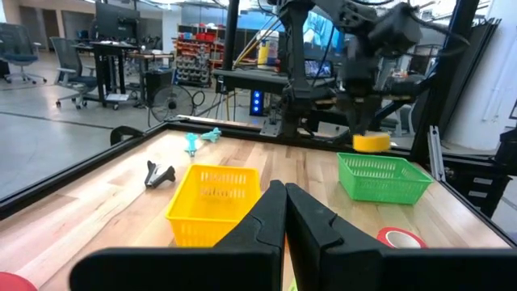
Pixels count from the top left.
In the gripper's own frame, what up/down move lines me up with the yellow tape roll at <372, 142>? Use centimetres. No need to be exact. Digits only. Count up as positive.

-9

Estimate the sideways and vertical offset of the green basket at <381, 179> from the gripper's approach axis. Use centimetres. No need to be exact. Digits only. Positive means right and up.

[21, -16]

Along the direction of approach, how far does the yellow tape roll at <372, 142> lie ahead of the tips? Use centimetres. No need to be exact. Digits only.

33

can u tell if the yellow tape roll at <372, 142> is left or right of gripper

right

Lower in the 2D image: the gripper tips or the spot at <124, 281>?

the spot at <124, 281>

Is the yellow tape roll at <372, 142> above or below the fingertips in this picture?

above

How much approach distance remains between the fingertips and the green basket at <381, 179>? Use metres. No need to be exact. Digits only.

0.34

